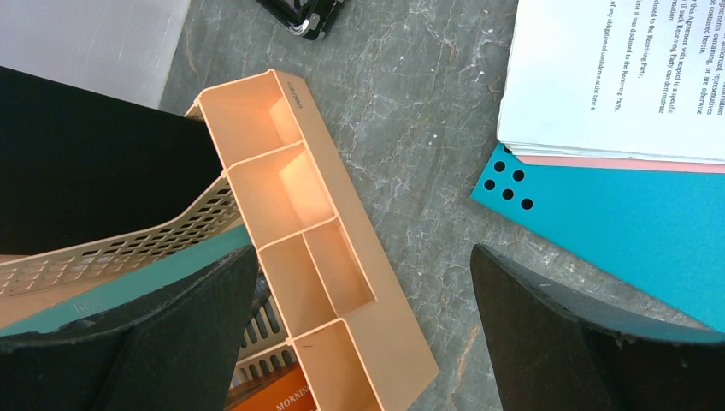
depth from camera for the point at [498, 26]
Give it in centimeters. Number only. 28.0
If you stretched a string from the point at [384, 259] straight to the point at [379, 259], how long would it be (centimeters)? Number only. 0.8
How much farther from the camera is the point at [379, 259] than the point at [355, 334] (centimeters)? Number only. 6.8
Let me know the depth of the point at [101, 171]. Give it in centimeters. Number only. 34.8
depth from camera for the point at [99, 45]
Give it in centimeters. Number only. 48.6
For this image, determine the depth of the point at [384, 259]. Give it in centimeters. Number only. 34.6
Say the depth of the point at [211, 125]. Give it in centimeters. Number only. 34.6
